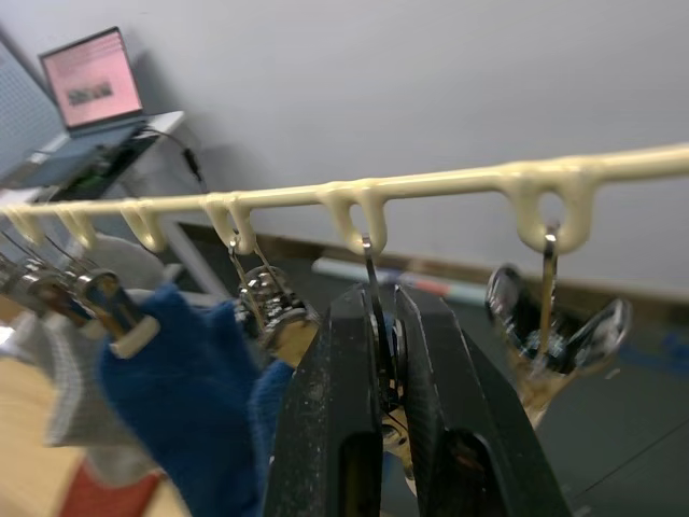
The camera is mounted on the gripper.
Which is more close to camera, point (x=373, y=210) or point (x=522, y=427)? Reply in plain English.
Out of point (x=373, y=210) and point (x=522, y=427), closest to the camera is point (x=522, y=427).

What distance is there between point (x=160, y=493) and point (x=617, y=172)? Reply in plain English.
A string stretched from point (x=160, y=493) to point (x=617, y=172) would measure 14.0 inches.

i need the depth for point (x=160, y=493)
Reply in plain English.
Looking through the camera, point (x=160, y=493) is about 12.3 inches away.

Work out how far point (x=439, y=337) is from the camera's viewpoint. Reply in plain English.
From the lens, point (x=439, y=337) is about 2.9 inches away.

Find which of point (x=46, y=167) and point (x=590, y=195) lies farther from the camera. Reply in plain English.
For point (x=46, y=167) versus point (x=590, y=195), the deeper object is point (x=46, y=167).

